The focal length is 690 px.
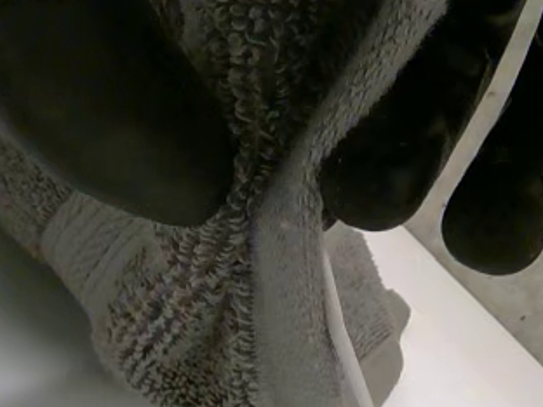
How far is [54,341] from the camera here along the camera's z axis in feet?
0.703

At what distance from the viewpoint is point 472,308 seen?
1.931 feet

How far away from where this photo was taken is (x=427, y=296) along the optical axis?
1.742 ft

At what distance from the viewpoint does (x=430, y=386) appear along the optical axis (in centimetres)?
38.6

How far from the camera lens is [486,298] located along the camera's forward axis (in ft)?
2.022

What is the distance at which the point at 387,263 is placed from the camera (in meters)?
0.527

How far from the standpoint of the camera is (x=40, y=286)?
23.1 cm

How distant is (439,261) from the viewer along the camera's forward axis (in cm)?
63.3
